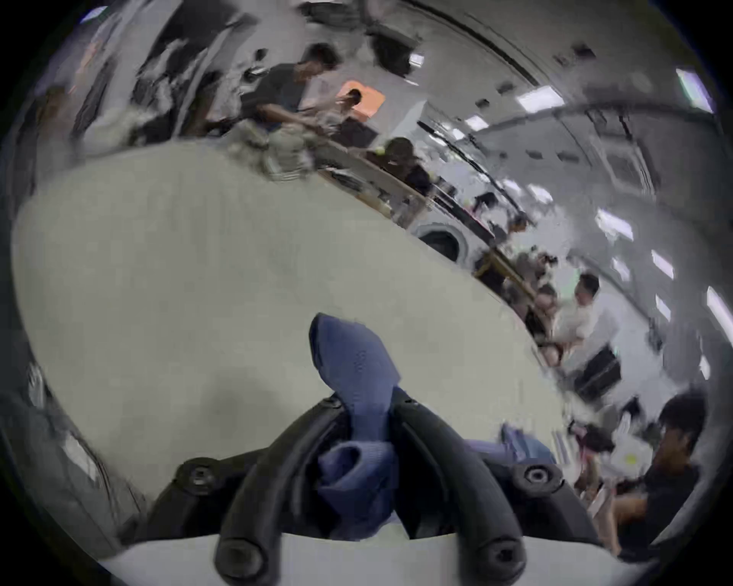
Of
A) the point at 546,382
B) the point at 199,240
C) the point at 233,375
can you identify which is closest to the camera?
the point at 233,375

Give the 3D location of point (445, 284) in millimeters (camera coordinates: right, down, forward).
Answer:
(284, -35, 753)

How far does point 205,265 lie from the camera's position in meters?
0.252

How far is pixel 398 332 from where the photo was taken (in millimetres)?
392

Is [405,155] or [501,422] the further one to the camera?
[405,155]

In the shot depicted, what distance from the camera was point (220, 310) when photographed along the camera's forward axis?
227mm

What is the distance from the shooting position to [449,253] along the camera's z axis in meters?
1.529

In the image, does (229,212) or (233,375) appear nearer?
(233,375)

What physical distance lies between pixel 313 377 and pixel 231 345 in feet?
0.336

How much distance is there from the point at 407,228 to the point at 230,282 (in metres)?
1.343

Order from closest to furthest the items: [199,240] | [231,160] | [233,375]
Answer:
[233,375]
[199,240]
[231,160]

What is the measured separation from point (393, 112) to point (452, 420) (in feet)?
21.148

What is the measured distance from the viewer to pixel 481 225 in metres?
1.347

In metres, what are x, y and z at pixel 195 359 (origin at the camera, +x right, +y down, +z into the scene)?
(-0.178, 0.068, 0.173)

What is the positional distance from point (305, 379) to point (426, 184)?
1490 mm

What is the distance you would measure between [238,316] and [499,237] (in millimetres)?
2112

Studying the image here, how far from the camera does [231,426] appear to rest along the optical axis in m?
0.155

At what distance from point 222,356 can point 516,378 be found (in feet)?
2.370

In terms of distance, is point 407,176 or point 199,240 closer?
point 199,240

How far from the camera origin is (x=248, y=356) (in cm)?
21.4

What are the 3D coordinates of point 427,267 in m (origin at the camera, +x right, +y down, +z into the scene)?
(0.224, -0.097, 0.782)

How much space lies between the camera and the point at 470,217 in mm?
1325

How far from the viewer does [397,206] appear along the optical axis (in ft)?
5.415
